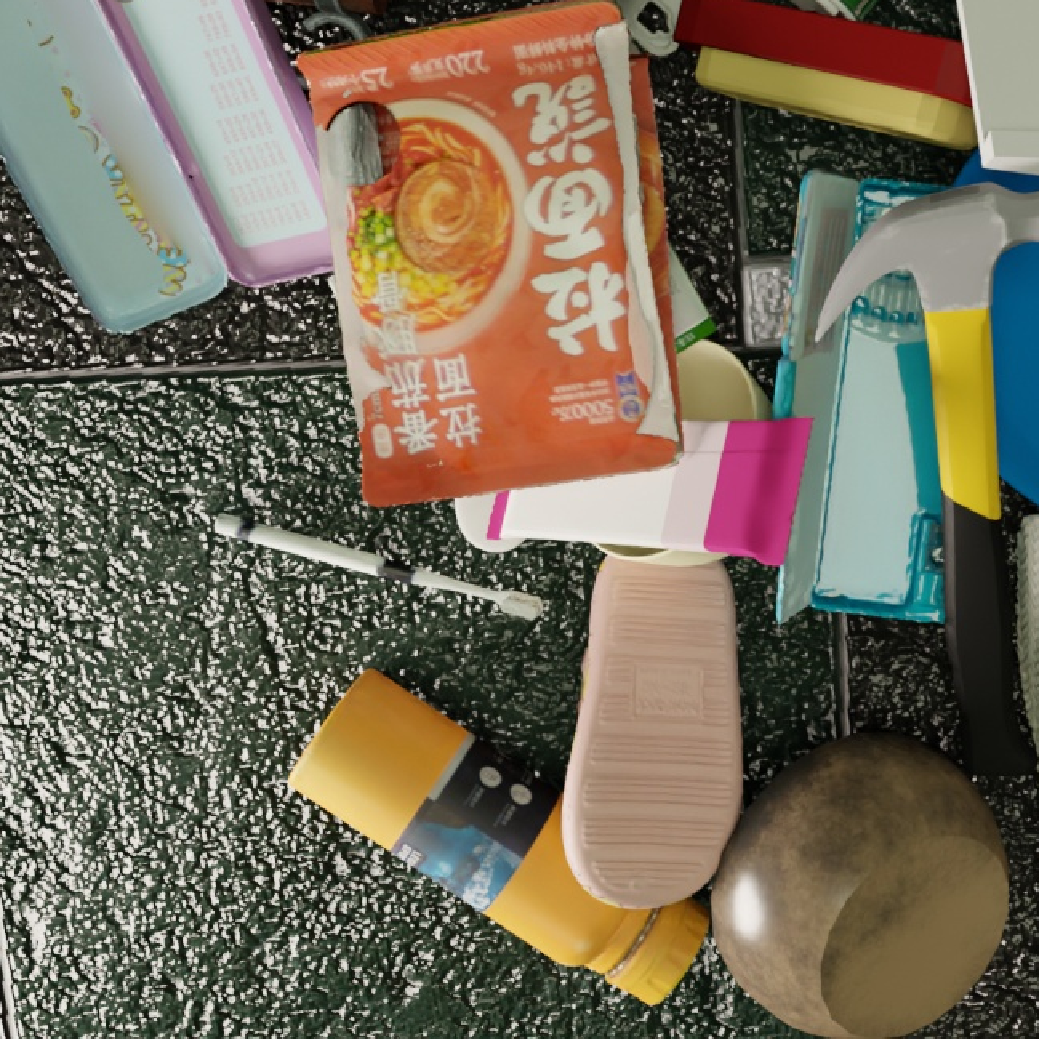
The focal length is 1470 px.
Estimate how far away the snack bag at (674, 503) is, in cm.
71.6
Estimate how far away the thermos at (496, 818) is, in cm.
80.6
